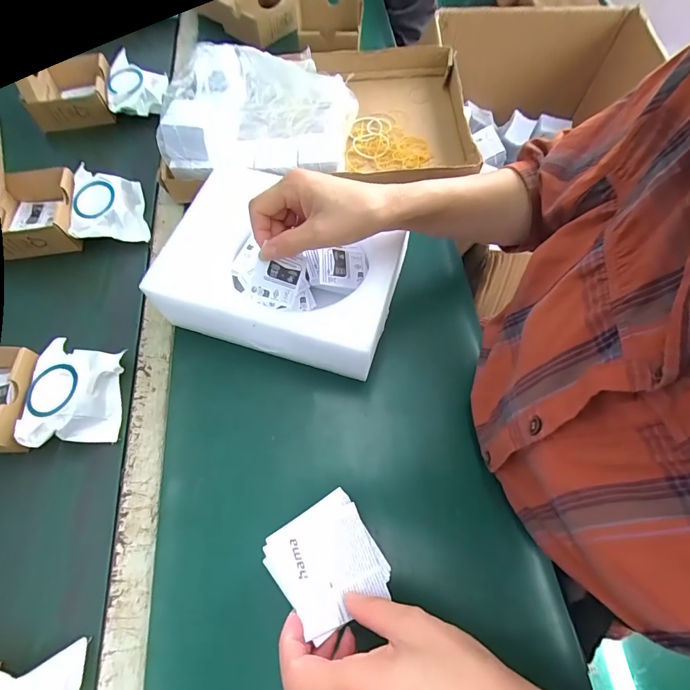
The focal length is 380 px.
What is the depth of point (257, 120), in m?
0.49
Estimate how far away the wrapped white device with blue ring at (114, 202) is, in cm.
49.7
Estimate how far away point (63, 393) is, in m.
0.37
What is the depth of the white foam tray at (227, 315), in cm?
42.3
